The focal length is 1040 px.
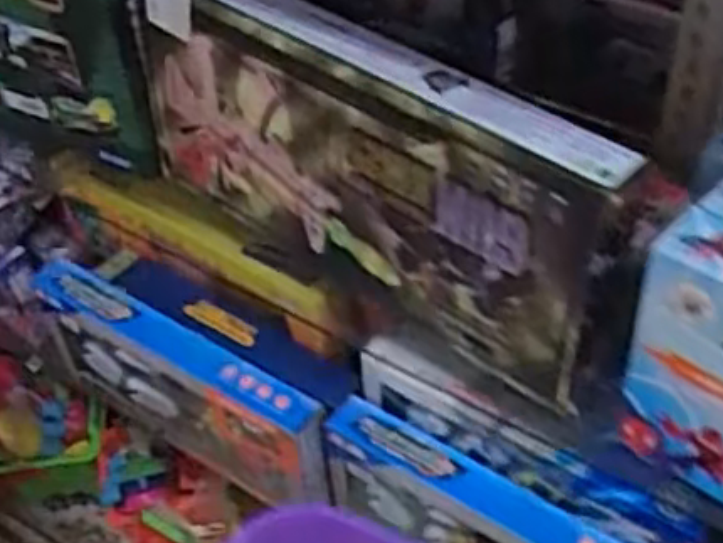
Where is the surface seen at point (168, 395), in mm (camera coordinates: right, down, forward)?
(-198, 129, 1078)

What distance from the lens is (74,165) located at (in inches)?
42.20

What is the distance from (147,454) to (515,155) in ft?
3.208

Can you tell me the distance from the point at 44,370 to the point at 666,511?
1.043 m

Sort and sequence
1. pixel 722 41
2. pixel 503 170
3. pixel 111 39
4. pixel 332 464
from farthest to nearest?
pixel 332 464, pixel 111 39, pixel 722 41, pixel 503 170

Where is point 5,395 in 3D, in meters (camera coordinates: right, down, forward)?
(-0.523, 0.186, 1.556)

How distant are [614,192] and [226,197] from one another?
0.399m

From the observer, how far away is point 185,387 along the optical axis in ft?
3.324

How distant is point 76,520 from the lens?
1618 mm

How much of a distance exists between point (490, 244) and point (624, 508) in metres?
0.273

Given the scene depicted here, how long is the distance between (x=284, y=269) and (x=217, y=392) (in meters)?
0.132

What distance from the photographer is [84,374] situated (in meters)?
1.163

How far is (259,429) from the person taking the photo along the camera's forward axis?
3.210 feet

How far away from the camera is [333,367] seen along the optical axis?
0.971 metres

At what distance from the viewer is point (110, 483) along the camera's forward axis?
1.454 metres

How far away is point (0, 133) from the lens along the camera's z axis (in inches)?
44.40

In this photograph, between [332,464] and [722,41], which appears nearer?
[722,41]

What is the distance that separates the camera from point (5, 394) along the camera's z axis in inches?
61.35

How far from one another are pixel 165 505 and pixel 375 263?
0.707 m

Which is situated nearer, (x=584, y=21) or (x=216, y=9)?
(x=216, y=9)

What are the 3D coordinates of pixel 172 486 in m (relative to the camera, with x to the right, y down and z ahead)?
(-0.252, 0.290, 1.392)

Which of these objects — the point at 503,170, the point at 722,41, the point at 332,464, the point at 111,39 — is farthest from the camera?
the point at 332,464
